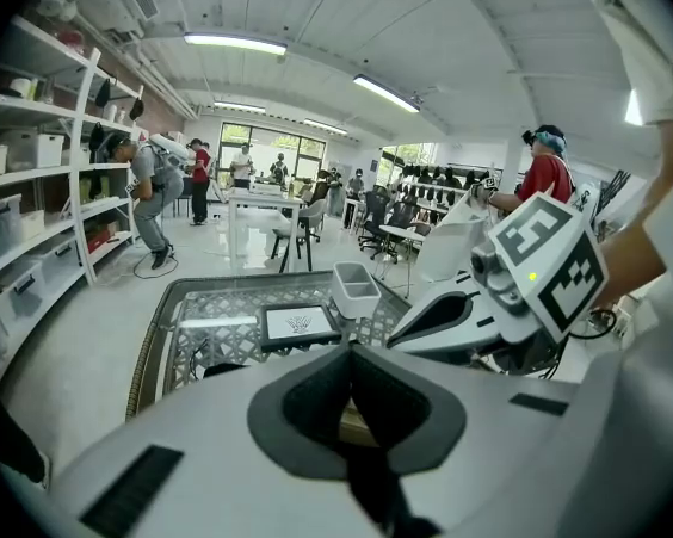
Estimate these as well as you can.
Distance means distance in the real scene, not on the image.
dist pixel (x=300, y=260) to pixel (x=202, y=227) ... 2.05 meters
pixel (x=189, y=304) observed depth ... 0.35 meters
sensor-to-pixel (x=344, y=137) distance ... 4.23 meters
nearer of pixel (x=300, y=260) and pixel (x=389, y=113) ... pixel (x=300, y=260)
